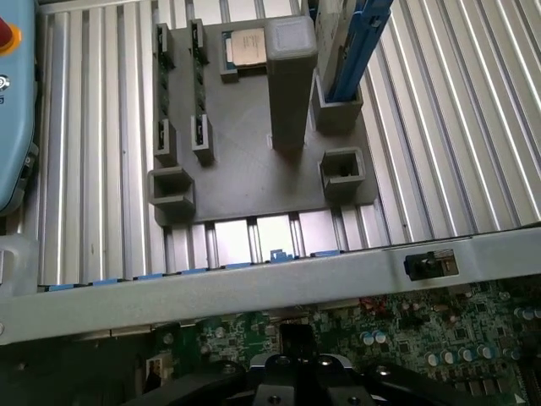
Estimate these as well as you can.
distance from camera to the point at [282, 204]: 0.309 metres
grey parts fixture (x, y): [254, 168]
closest between the point at [59, 174] and the tall grey post: The tall grey post
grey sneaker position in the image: No grey sneaker in this image
